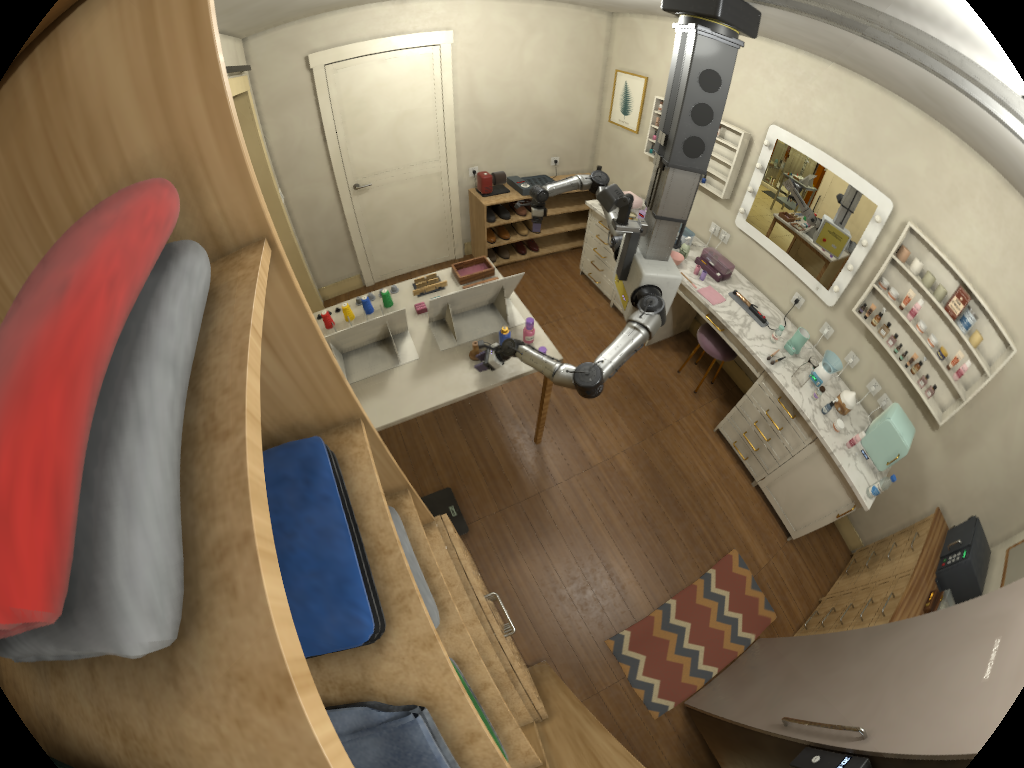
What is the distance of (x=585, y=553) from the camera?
1.820 m

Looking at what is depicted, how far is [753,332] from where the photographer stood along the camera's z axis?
1.786 meters

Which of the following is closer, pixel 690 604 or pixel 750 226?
pixel 690 604

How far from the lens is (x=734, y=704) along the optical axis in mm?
942

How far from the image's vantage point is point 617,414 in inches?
92.85

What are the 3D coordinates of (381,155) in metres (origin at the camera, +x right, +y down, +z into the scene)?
(-1.002, -1.755, 2.240)

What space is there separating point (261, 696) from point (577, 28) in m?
3.611

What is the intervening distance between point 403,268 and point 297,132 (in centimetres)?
162.6

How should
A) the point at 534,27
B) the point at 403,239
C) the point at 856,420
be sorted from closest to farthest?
1. the point at 856,420
2. the point at 534,27
3. the point at 403,239

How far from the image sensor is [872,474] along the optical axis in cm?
122.0

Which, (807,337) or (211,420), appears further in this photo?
(807,337)

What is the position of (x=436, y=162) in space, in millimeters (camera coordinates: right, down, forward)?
(-614, -1800, 2488)

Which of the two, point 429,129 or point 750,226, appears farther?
point 429,129

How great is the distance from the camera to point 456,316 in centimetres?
167.4

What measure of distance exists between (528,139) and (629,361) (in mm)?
2129

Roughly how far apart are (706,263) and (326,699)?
8.765 feet

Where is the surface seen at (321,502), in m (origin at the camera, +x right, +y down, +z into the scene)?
(-0.225, 0.140, 0.366)

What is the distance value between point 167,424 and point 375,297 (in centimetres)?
180.6

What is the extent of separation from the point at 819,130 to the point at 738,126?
1.967 ft

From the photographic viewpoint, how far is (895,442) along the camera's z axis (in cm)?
106.5

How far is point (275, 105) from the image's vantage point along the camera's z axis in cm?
154.4

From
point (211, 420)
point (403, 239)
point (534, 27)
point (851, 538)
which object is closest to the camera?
point (211, 420)

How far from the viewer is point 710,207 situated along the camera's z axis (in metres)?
2.147
